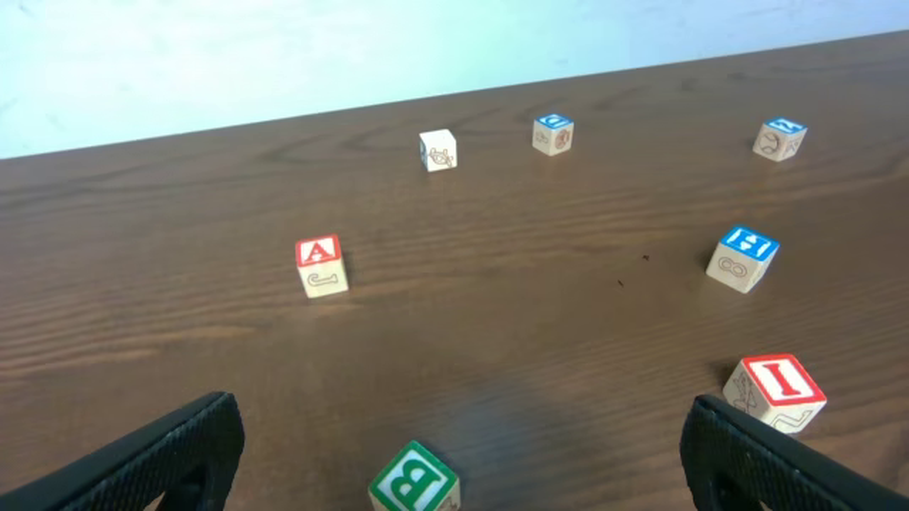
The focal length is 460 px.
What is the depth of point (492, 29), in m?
0.603
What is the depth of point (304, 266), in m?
0.309
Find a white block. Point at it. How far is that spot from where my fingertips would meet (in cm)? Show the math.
Where the fingertips would meet: pixel (454, 418), depth ≈ 9.5 cm
White block: pixel (781, 134), depth ≈ 44.3 cm
Forward = object depth - fingertip depth = 44.3 - 9.5 = 34.8 cm
Right of the fingertips ≈ 31.4 cm
Down from the fingertips ≈ -15.1 cm
Distance = sqrt(forward^2 + right^2 + down^2) = sqrt(34.8^2 + 31.4^2 + (-15.1)^2) = 49.2 cm
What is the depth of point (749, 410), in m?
0.239
